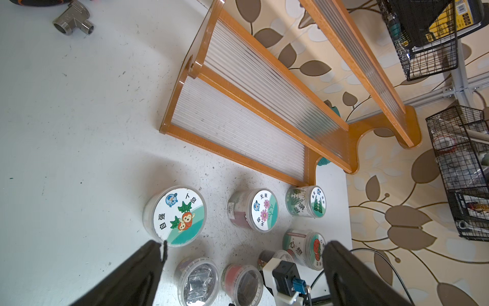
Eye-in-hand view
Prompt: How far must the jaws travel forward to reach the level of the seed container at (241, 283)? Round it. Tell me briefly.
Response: About 5 in.

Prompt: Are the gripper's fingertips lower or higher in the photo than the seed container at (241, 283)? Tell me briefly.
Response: The gripper's fingertips are higher in the photo.

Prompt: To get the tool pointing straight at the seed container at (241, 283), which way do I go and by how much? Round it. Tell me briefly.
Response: 0 in left and 11 in down to line up with the seed container at (241, 283).

